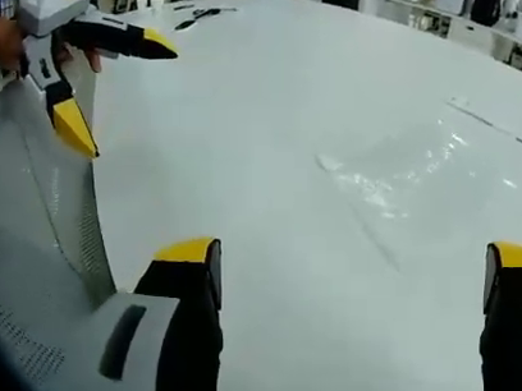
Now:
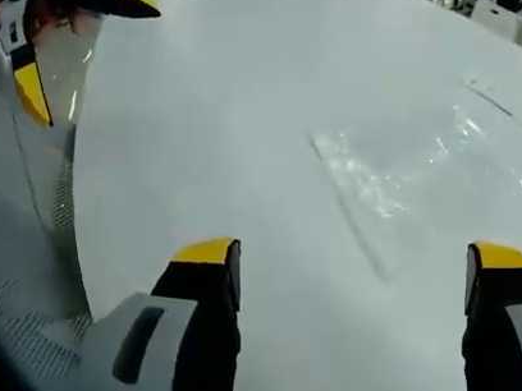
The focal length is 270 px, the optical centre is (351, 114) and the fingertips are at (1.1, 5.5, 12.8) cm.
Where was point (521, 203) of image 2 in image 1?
[510, 199]
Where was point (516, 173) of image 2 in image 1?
[504, 175]
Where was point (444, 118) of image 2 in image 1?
[431, 131]
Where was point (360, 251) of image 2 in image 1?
[374, 247]
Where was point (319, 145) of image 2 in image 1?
[324, 163]
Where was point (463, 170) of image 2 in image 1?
[454, 175]
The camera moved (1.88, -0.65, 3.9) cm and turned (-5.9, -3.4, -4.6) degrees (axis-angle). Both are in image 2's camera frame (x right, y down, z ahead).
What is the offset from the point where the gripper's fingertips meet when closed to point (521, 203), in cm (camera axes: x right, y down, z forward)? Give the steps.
In image 1: (510, 199)
Lens distortion: significant, but it mostly cancels in the depth
With the camera's turn undone = (510, 199) rotated by (5.9, 3.4, 4.6) degrees = (521, 185)
Disparity in y = 185 - 203 = -18 px
Pixels from centre = 185 - 114 = 71 px
Depth = (focal length · move down - pixels from centre · move ahead) / disparity = (270 · (-0.65) - 71 · 3.9) / (-18) = (-175.5 - 276.9) / (-18) = -452.4 / (-18) = 25.1 cm
Right of the camera ≈ 19.3 cm
Down from the camera ≈ 10.2 cm
From the fingertips = (right, down, depth) - fingertips = (19.3, 10.2, 25.1) - (1.1, 5.5, 12.8) = (18.2, 4.7, 12.3) cm
Between the fingers? no
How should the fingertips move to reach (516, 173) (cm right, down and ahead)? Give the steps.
In image 1: (504, 175)
Lens distortion: too large to triangulate
Estimated depth ≈ 28.9 cm
Right of the camera ≈ 20.7 cm
Down from the camera ≈ 7.4 cm
From the fingertips = (right, down, depth) - fingertips = (20.7, 7.4, 28.9) - (1.1, 5.5, 12.8) = (19.6, 1.9, 16.1) cm
Between the fingers? no
